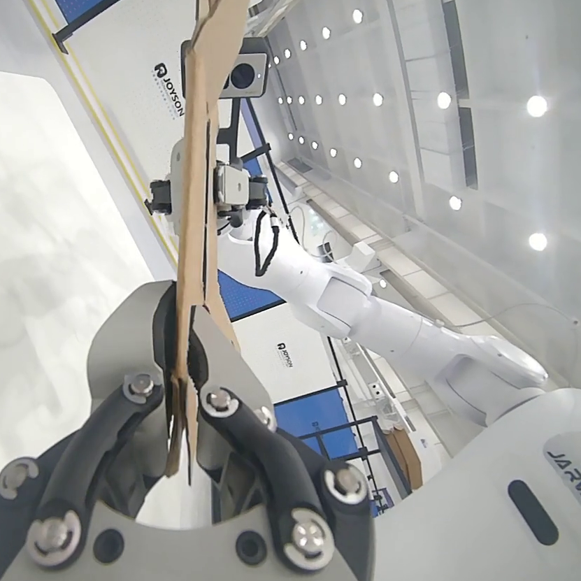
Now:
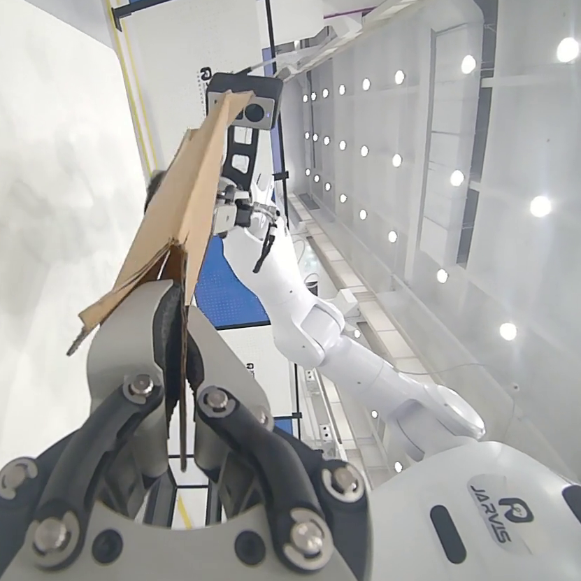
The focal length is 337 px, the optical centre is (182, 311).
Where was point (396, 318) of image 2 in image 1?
[419, 259]
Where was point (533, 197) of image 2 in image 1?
[527, 99]
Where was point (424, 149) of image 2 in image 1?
[403, 80]
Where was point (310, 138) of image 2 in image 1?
[283, 102]
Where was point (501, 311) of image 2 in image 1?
[526, 223]
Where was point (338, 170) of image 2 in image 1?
[321, 126]
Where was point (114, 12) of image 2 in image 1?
[55, 37]
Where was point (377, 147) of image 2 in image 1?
[354, 92]
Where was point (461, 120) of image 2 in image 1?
[432, 41]
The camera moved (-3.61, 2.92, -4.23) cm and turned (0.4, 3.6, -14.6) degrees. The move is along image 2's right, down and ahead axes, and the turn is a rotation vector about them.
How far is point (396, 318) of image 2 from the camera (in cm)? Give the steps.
Same point in image 1: (419, 259)
Lens distortion: too large to triangulate
Estimated depth ≈ 552.3 cm
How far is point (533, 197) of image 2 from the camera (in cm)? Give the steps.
Same point in image 1: (527, 99)
Lens distortion: too large to triangulate
Estimated depth ≈ 318.3 cm
